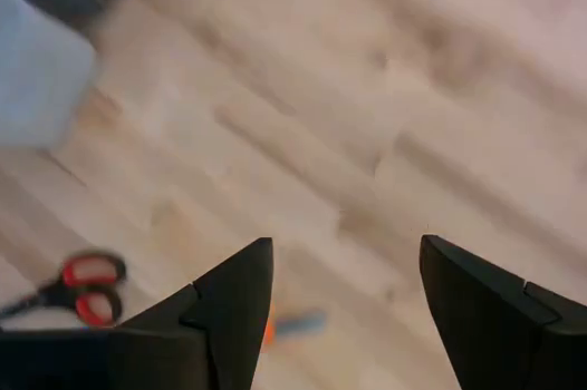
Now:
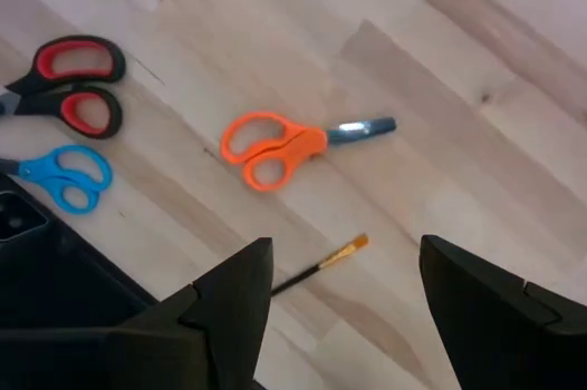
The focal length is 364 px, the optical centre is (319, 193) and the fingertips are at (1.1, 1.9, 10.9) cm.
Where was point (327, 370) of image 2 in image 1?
out of view
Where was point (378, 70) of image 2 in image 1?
[312, 277]
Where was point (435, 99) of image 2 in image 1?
[355, 297]
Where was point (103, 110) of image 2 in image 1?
[107, 306]
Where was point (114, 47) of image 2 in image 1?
[119, 260]
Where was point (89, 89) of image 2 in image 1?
[99, 289]
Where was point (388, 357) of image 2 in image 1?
out of view
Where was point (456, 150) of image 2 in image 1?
[376, 337]
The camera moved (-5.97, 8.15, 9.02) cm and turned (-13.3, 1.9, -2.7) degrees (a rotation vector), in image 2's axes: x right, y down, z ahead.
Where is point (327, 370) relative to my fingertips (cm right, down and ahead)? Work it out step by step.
Match in image 1: out of view, so can't triangulate
Depth by eye: about 30.7 cm
Right of the camera: about 0.7 cm
Down from the camera: about 15.1 cm
From the fingertips = (right, down, depth) - fingertips = (0.7, 15.1, 30.7) - (1.1, 1.9, 10.9) = (-0.4, 13.2, 19.8) cm
Would closing now pinch that exact spot? no
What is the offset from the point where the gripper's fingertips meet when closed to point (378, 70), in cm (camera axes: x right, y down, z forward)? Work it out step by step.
Match in image 1: (312, 277)
Lens distortion: small
With the camera's turn undone = (312, 277) rotated by (13.3, -1.9, 2.7) degrees = (298, 190)
Disparity in y = 190 - 70 = 120 px
Pixels from centre = 190 - 193 = -3 px
Depth = (focal length * move down - pixels from centre * move ahead) / disparity = (364 * 8.15 - (-3) * 9.02) / 120 = (2966.6 - (-27.06)) / 120 = 2993.66 / 120 = 24.9 cm
Right of the camera = (x - centre x) * depth / focal length = (378 - 319) * 24.9 / 364 = 4.0 cm
Down from the camera = (y - centre y) * depth / focal length = (70 - 193) * 24.9 / 364 = -8.4 cm
From the fingertips = (right, down, depth) - fingertips = (4.0, -8.4, 24.9) - (1.1, 1.9, 10.9) = (2.9, -10.3, 14.0) cm
Would closing now pinch that exact spot? no
